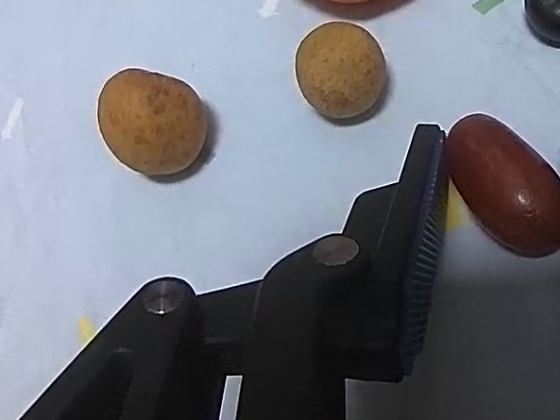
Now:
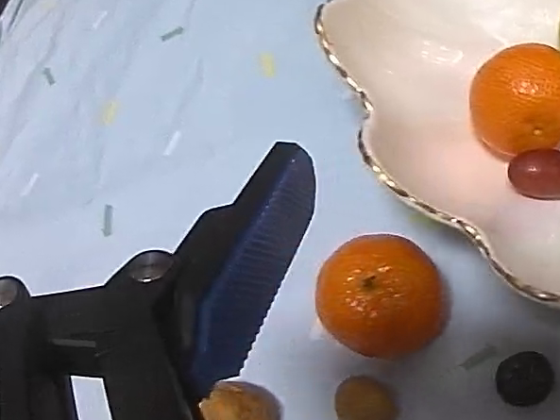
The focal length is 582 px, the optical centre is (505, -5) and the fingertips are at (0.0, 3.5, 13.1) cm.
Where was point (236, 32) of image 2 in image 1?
out of view
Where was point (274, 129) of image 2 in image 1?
out of view
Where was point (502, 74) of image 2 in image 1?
out of view
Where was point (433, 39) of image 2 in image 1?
out of view
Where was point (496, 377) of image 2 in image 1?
[525, 8]
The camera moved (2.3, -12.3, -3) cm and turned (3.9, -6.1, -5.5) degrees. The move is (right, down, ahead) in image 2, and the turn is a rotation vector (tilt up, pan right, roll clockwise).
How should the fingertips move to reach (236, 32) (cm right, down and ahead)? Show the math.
Same point in image 1: out of view, so can't triangulate
Depth: about 28.9 cm
Right of the camera: about -14.5 cm
Down from the camera: about 2.0 cm
Offset = (right, down, depth) - fingertips = (-14.5, 2.0, 28.9) - (0.0, 3.5, 13.1) = (-14.5, -1.5, 15.8) cm
Between the fingers? no
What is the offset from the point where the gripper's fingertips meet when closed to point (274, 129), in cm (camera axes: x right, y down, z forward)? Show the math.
Same point in image 1: out of view, so can't triangulate
Depth: about 25.1 cm
Right of the camera: about -10.8 cm
Down from the camera: about 6.3 cm
Offset = (right, down, depth) - fingertips = (-10.8, 6.3, 25.1) - (0.0, 3.5, 13.1) = (-10.8, 2.8, 12.0) cm
Between the fingers? no
